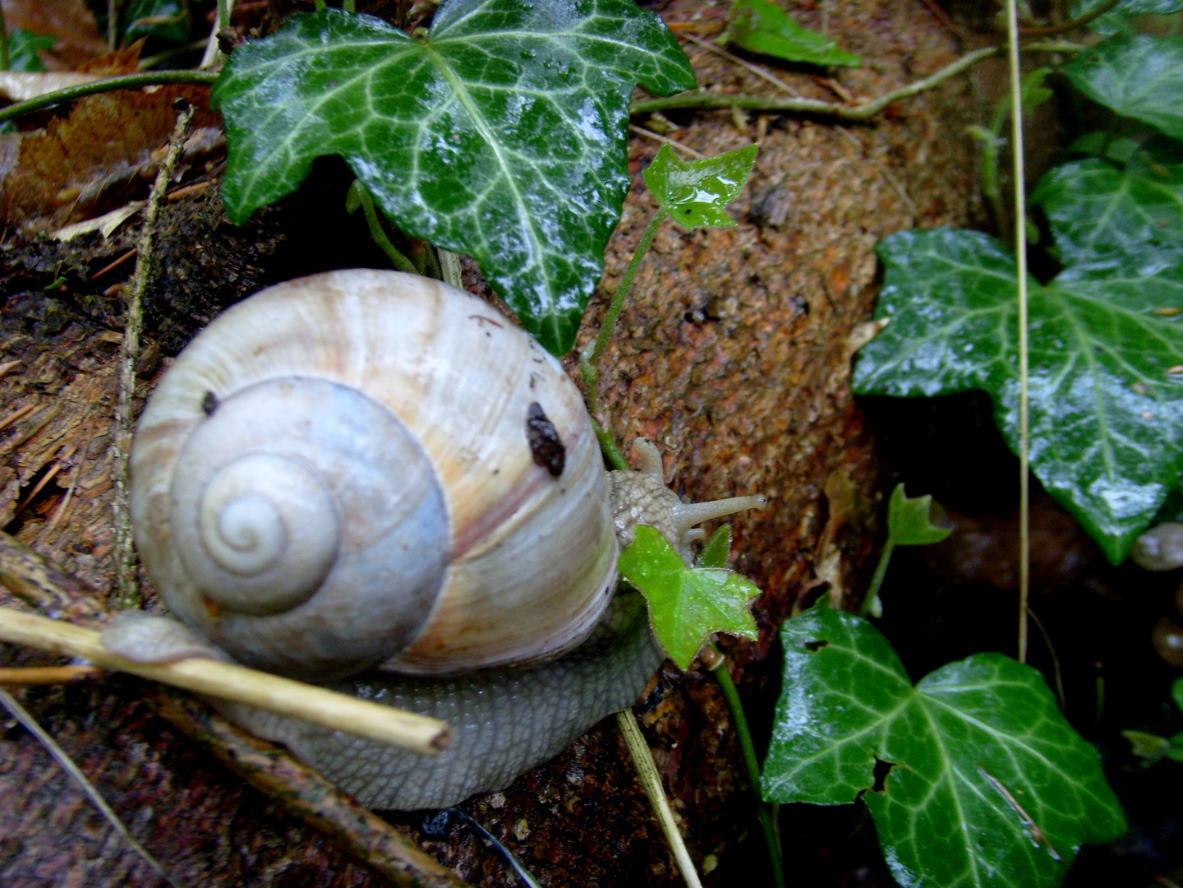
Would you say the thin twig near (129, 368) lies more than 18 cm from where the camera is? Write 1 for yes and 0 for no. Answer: 0
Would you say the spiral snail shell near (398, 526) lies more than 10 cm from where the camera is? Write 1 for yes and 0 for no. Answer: 0
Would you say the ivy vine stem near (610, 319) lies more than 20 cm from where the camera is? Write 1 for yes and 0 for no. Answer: 0
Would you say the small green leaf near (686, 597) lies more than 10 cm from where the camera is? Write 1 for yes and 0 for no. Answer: 0
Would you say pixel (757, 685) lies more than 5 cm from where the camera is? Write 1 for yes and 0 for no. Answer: 1
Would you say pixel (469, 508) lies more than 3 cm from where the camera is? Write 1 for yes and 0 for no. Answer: 1
